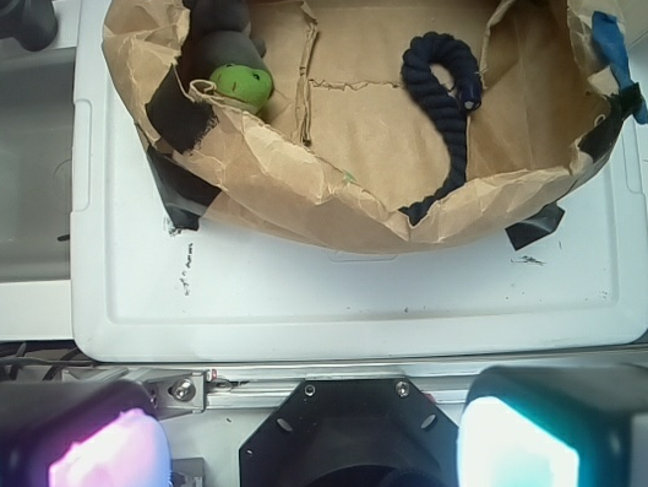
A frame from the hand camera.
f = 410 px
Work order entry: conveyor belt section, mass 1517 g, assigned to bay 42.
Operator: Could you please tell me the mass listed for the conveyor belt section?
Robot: The listed mass of the conveyor belt section is 1517 g.
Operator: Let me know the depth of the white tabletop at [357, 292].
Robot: about 275 mm
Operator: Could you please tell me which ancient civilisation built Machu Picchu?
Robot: Machu Picchu was built by the Inca civilisation.
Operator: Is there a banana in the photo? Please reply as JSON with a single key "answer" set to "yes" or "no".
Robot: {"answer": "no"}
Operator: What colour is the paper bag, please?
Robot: Brown
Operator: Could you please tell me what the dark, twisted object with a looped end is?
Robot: A rope
